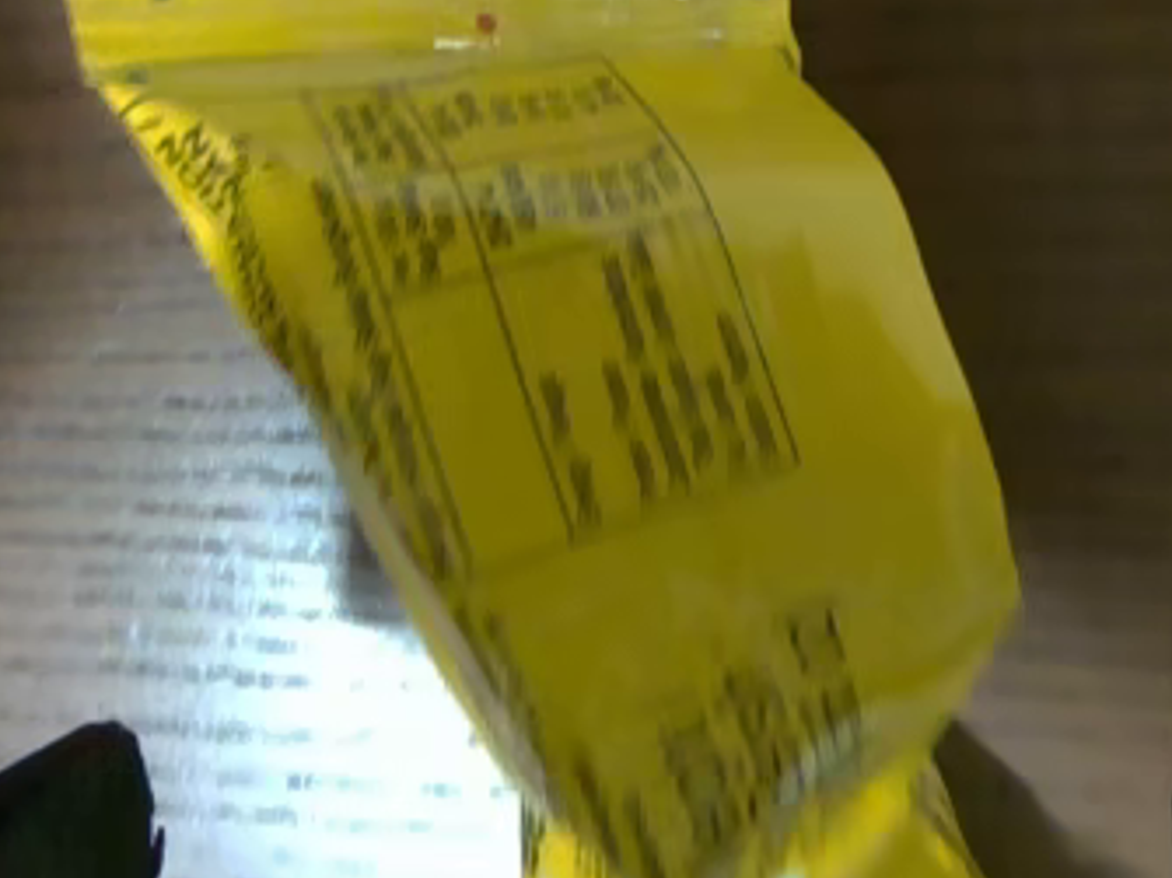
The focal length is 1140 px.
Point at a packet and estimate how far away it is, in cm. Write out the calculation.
Location: (544, 222)
Edge pixels: (366, 530), (917, 271)
Size in the image = √((917 - 366)² + (530 - 271)²) = 609 px
Real size ≈ 4.2 cm
Distance = focal length · real size / size in the image = 1140 · 4.2 / 609 = 7.9 cm
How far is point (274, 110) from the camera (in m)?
0.07
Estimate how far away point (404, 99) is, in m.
0.07
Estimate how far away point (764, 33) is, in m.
0.09
